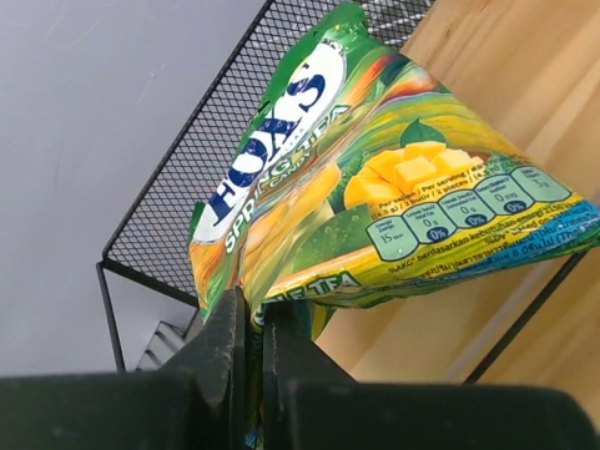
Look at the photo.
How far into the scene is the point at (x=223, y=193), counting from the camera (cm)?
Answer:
about 20.9 cm
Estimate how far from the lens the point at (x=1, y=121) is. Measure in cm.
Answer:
about 51.0 cm
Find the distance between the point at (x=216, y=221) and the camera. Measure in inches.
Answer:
about 8.0 in
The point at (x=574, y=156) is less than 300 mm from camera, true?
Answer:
yes
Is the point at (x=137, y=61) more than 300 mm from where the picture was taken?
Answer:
yes
